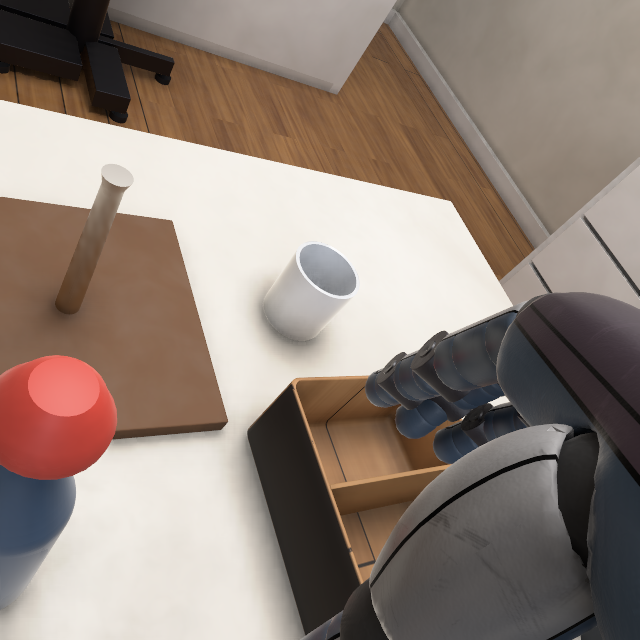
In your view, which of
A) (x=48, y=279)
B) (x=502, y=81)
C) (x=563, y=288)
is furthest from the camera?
(x=502, y=81)

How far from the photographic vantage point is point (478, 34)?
340.3 cm

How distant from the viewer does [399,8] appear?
12.919 ft

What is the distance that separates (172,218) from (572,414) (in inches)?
24.46

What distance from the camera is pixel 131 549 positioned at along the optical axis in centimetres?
42.8

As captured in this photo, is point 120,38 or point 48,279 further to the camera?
point 120,38

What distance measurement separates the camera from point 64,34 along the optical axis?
1885 mm

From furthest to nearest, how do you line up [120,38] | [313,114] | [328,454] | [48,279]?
[313,114] > [120,38] > [328,454] > [48,279]

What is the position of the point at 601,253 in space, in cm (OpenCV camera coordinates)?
(93.2, -22.0, 196.5)

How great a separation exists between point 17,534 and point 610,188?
2084 mm

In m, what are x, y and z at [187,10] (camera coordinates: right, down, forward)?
(-0.515, -1.202, 2.306)

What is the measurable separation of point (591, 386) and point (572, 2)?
348.8 cm

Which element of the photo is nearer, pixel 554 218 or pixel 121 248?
pixel 121 248

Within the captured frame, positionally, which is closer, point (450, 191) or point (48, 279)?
point (48, 279)

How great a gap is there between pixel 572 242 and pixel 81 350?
1.916m

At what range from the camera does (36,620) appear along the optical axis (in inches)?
14.71

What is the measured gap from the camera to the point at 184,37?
239.3 centimetres

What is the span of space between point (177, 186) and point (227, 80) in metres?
1.933

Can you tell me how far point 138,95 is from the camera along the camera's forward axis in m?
2.051

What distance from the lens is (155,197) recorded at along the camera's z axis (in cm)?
66.1

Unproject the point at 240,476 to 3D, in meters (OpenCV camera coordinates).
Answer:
(-0.068, 0.134, 0.509)

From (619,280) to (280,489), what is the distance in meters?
1.763

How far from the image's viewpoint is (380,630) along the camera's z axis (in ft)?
0.277
